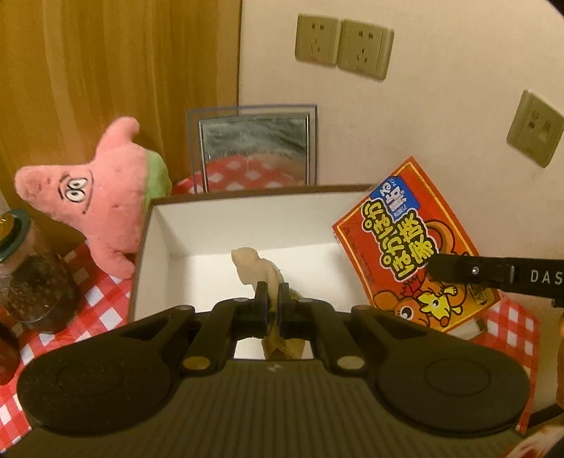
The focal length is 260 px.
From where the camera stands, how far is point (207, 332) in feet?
0.25

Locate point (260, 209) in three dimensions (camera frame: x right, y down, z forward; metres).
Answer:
(-0.017, -0.019, 0.336)

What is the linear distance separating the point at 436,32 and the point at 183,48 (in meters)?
0.40

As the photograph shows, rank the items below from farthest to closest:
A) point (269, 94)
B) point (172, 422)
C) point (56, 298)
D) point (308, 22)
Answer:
point (269, 94) → point (308, 22) → point (56, 298) → point (172, 422)

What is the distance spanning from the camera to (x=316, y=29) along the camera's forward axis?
342 mm

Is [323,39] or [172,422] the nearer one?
[172,422]

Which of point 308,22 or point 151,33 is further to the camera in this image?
point 308,22

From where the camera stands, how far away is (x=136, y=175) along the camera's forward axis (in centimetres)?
31.2

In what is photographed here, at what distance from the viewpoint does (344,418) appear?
41 millimetres

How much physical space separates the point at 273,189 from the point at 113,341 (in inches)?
11.10

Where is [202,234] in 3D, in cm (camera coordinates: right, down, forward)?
(-9.6, 1.4, 35.2)

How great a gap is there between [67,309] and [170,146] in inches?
13.31

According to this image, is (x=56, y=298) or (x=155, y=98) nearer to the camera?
(x=56, y=298)

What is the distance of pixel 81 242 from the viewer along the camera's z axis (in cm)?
37.4

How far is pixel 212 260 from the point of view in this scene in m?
0.38

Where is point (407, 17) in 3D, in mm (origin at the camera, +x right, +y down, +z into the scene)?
(190, -294, 248)

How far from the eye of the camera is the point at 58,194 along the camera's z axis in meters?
0.26

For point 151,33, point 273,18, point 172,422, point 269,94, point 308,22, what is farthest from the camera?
point 269,94

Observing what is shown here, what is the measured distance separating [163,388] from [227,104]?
559mm

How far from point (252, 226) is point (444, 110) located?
32.9 centimetres

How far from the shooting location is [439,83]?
279mm

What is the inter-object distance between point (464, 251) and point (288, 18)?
1.491 feet

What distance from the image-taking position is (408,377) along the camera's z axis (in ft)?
0.16
